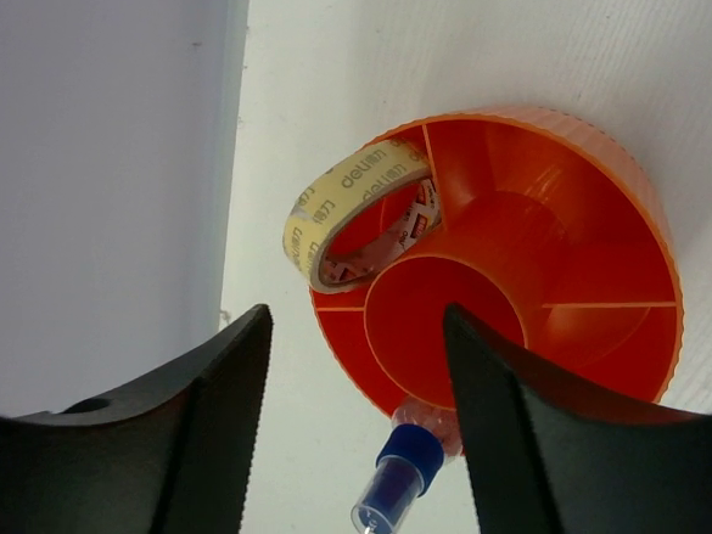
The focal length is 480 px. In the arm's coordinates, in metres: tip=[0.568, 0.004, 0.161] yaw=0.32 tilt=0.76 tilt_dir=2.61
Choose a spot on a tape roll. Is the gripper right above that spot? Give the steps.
Tape roll: at (353, 181)
Spot straight below the gripper: (409, 271)
Error right in the picture ≈ -0.016 m
Error up in the picture ≈ 0.034 m
Picture right, in the arm's axes = (cos(yaw), sin(yaw)) = (cos(0.32), sin(0.32)) = (0.949, 0.315)
Picture up, in the arm's axes = (-sin(yaw), cos(yaw)) = (-0.315, 0.949)
Move = error right × picture right + error up × picture up = -0.016 × (0.949, 0.315) + 0.034 × (-0.315, 0.949) = (-0.026, 0.027) m
Target = tip + move = (0.568, 0.004) + (-0.026, 0.027) = (0.542, 0.031) m
Distance to move = √((-0.026)² + 0.027²) = 0.037 m
Lined up (within 0.02 m)? 0.037 ≥ 0.02, so no
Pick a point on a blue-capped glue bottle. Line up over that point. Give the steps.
Blue-capped glue bottle: at (398, 468)
Spot straight below the gripper: (409, 271)
Error right in the picture ≈ 0.012 m (as if seen from straight overhead; perspective puts the point's pixel left of the landing spot)
Error up in the picture ≈ -0.067 m
Picture right, in the arm's axes = (cos(yaw), sin(yaw)) = (cos(0.32), sin(0.32)) = (0.949, 0.315)
Picture up, in the arm's axes = (-sin(yaw), cos(yaw)) = (-0.315, 0.949)
Move = error right × picture right + error up × picture up = 0.012 × (0.949, 0.315) + (-0.067) × (-0.315, 0.949) = (0.032, -0.060) m
Target = tip + move = (0.568, 0.004) + (0.032, -0.060) = (0.600, -0.056) m
Distance to move = √(0.032² + (-0.060)²) = 0.068 m
Lined up before moving (within 0.02 m)? 0.068 ≥ 0.02, so no
